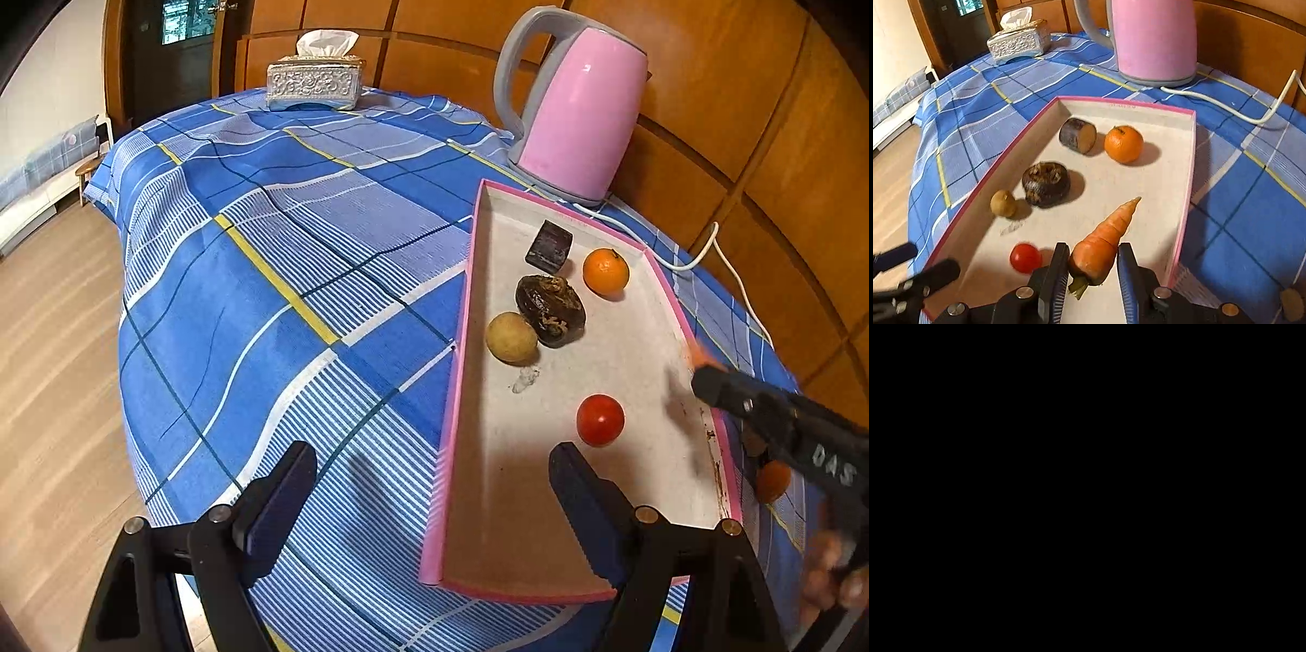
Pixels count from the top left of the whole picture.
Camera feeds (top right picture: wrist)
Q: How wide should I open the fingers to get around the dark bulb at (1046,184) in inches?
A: 1.8 inches
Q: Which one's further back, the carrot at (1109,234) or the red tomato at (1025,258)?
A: the red tomato
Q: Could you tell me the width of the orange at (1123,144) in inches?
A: 1.5 inches
